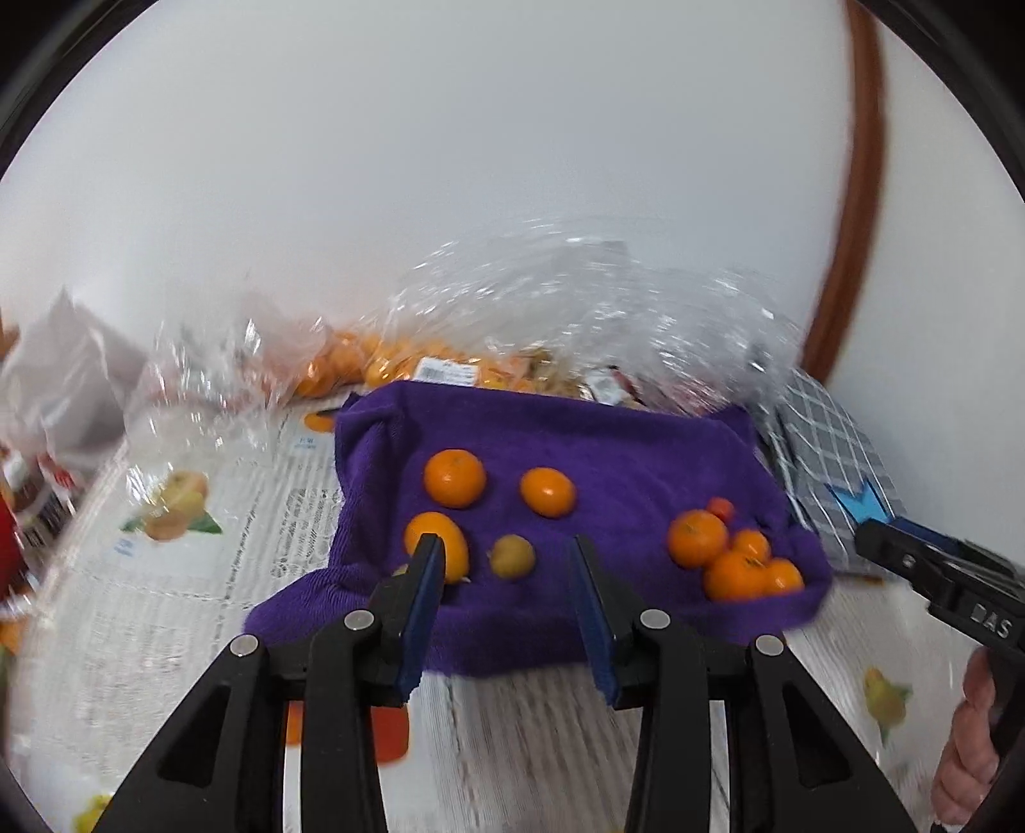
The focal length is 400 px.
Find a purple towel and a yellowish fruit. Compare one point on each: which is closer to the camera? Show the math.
Purple towel: pixel (639, 470), depth: about 32.5 cm
Yellowish fruit: pixel (514, 559), depth: about 21.3 cm
Compare the depths: 21.3 < 32.5
Closer to the camera: yellowish fruit
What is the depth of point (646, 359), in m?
0.40
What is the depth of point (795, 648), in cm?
19.2
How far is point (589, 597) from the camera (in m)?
0.09
